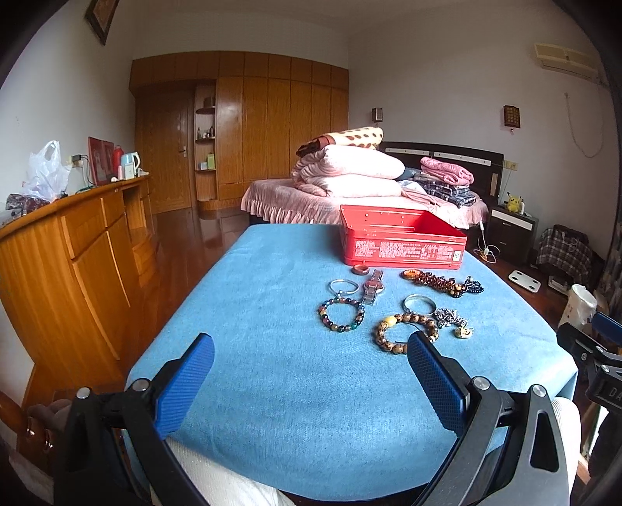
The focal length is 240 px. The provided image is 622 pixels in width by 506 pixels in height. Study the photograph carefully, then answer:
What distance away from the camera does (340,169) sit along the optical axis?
1.294 meters

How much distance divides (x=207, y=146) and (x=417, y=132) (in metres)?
3.003

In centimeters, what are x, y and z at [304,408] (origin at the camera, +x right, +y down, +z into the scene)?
(-0.6, 12.1, 17.7)

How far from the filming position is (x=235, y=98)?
272.8 centimetres

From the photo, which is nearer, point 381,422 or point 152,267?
point 381,422

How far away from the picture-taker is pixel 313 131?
351.9 centimetres

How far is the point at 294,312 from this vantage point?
30.6cm

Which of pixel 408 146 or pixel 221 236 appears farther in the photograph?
pixel 408 146

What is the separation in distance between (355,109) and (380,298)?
166.70 inches

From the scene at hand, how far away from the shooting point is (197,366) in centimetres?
8.7

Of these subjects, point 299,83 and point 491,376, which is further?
point 299,83

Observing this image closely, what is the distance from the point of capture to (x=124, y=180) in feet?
3.240

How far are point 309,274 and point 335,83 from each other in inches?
170.44

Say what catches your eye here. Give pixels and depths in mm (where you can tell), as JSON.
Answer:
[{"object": "wooden dresser", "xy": [70, 253]}, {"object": "pendant", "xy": [453, 321], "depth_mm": 270}, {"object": "wider silver bangle", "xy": [419, 304]}, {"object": "open red tin box", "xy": [402, 241], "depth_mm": 404}, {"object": "metal watch", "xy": [374, 287], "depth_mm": 345}, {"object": "thin silver bangle", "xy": [343, 287]}]

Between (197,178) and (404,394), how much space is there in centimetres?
379.2

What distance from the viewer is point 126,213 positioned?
56.26 inches

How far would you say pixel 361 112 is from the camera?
132.87 inches

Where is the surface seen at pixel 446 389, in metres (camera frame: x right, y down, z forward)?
(0.048, 0.043, 0.066)
